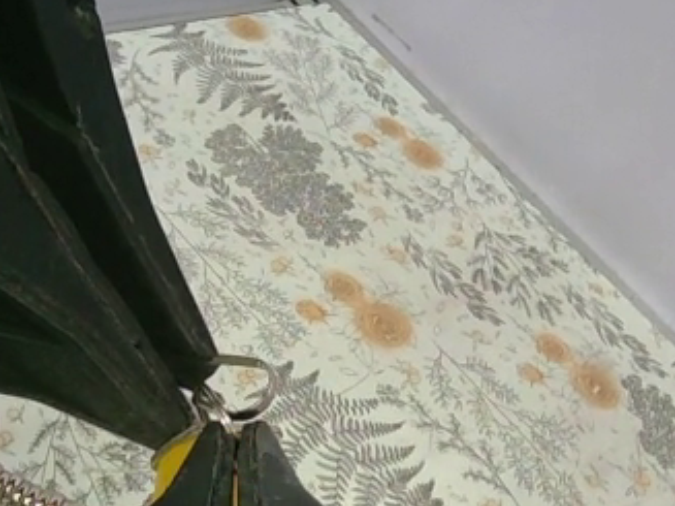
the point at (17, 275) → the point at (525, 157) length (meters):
0.73
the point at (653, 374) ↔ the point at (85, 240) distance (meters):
0.61
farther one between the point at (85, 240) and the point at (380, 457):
point at (380, 457)
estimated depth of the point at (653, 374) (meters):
0.66
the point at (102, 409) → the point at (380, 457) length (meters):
0.39
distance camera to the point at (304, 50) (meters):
0.81
